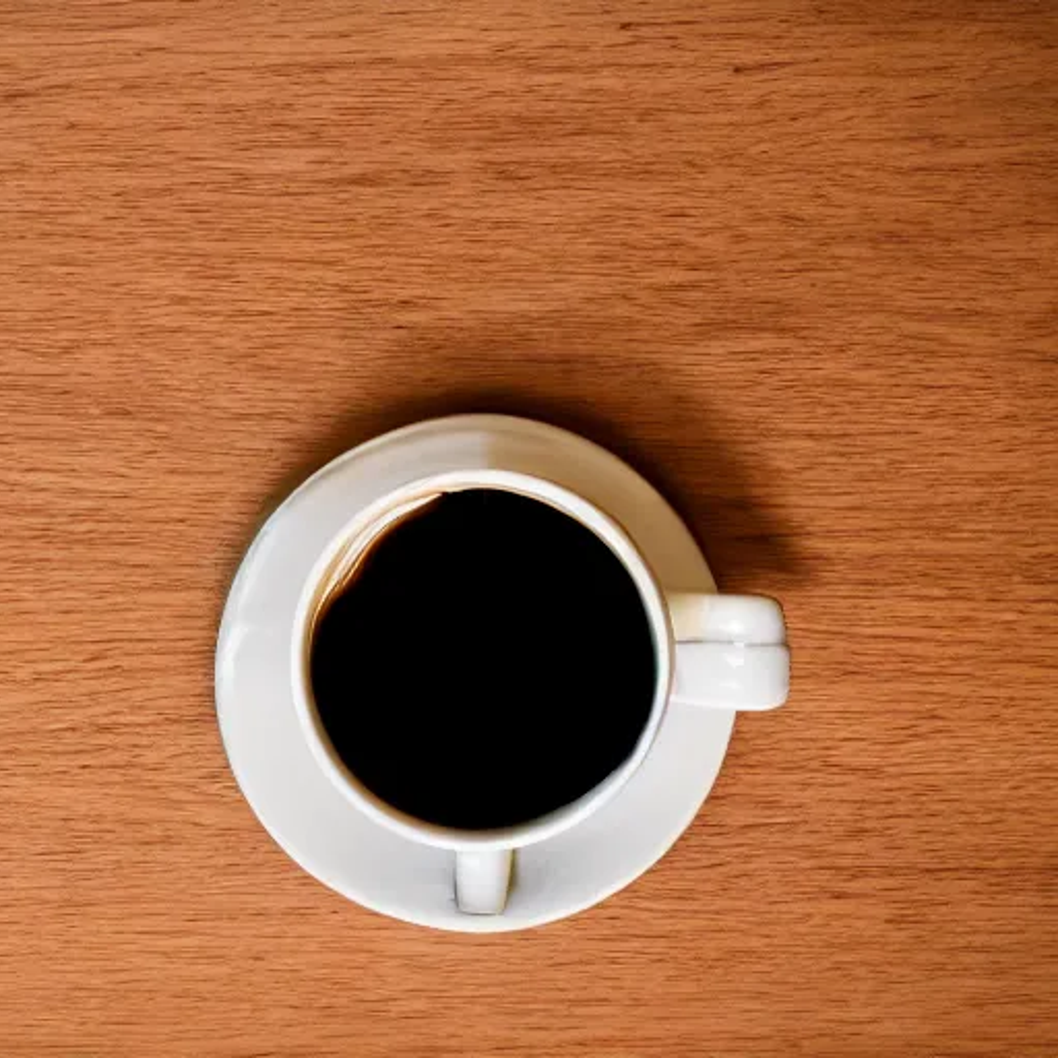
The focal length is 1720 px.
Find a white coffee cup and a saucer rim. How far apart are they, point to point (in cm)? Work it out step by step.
White coffee cup: pixel (685, 672), depth ~ 43.8 cm
Saucer rim: pixel (666, 736), depth ~ 48.8 cm
Gap across the image ~ 2.3 cm
Depth gap = 48.8 - 43.8 = 5.0 cm
Straight-line distance = sqrt(gap across the image**2 + depth gap**2) = sqrt(2.3**2 + 5.0**2) = 5.5 cm
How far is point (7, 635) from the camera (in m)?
0.513
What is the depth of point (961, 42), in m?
0.499
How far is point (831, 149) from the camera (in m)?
0.500
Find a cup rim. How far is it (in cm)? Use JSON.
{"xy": [313, 610], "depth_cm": 44.2}
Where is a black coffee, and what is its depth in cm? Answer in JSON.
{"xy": [484, 662], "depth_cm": 46.4}
